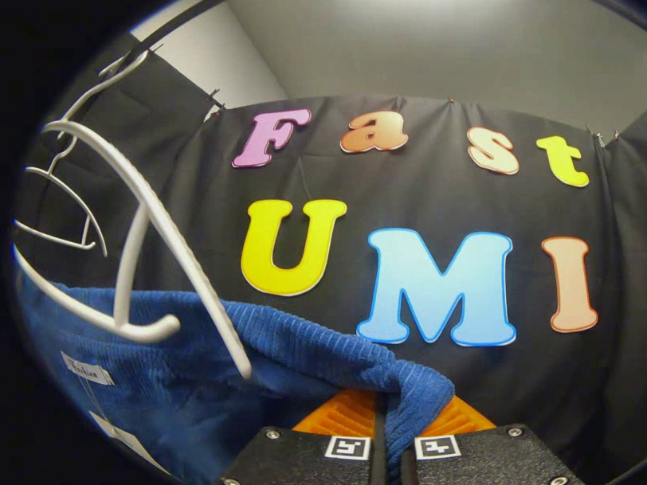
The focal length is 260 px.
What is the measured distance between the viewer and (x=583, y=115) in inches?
41.02

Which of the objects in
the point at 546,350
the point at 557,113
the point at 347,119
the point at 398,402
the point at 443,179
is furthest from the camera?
the point at 557,113

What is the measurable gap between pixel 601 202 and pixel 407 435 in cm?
92.9

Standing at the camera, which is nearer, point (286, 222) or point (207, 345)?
point (207, 345)

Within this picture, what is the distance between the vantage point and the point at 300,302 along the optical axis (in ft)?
1.89

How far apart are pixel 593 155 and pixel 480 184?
618 mm

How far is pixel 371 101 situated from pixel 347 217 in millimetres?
581

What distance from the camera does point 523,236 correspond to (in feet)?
1.57

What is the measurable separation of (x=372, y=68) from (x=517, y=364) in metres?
2.25

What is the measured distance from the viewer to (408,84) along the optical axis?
5.397 ft

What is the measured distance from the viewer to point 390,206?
61.1 centimetres

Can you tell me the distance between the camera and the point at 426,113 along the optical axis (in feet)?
2.44

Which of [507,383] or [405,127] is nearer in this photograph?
[507,383]

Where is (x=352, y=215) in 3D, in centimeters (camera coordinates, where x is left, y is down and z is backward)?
(-7.1, -7.6, -62.9)

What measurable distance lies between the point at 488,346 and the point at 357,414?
0.48m

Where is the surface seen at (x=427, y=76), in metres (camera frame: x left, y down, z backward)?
(-0.694, -1.525, -1.504)

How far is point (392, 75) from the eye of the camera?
1.60 metres

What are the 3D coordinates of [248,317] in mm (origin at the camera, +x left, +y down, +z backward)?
(42, 44, -129)

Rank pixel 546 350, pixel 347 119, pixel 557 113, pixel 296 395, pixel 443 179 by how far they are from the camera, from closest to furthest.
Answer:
pixel 296 395, pixel 546 350, pixel 443 179, pixel 347 119, pixel 557 113

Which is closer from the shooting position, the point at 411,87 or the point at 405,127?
the point at 405,127

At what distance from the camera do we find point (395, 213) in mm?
599

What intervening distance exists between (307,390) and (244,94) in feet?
7.57

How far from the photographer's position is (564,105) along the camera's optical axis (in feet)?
3.60
